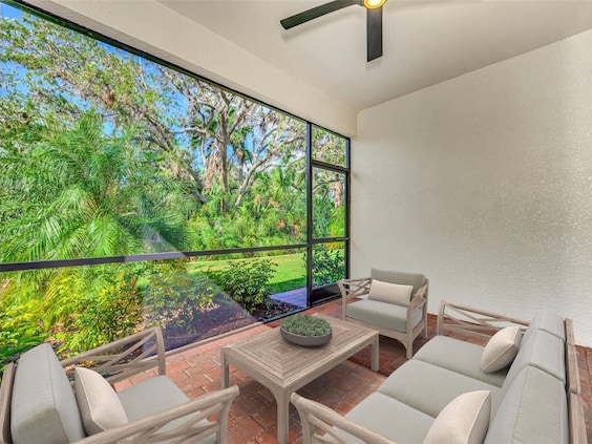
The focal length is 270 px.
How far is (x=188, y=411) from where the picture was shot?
1139 millimetres

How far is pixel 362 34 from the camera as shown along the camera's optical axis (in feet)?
9.46

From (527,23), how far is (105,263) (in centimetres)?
476

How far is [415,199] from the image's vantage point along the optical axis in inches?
166

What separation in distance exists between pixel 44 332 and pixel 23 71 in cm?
207

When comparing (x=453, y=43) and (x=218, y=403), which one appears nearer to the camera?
(x=218, y=403)

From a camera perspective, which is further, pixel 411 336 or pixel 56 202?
pixel 411 336

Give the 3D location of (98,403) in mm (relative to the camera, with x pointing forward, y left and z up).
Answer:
(1046, 793, -727)

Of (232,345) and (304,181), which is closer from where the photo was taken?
(232,345)

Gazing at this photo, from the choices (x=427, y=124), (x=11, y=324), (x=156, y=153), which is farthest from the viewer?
(x=427, y=124)

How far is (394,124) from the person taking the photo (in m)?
4.43

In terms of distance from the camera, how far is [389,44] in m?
3.07

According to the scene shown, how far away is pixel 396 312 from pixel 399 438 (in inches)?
66.9

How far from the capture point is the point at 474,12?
2616 mm

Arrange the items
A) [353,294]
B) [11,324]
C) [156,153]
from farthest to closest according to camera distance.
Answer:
[353,294] > [156,153] > [11,324]

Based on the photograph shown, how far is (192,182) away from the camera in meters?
2.93

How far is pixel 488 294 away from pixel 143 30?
15.9 ft

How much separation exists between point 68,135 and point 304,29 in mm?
2454

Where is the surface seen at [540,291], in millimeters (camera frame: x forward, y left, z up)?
(3238, -2858, -814)

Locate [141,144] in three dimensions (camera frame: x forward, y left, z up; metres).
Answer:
(2.57, 1.52, 0.76)

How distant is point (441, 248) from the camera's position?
13.1ft

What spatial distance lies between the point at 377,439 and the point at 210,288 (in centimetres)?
245

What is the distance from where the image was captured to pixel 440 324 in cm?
252
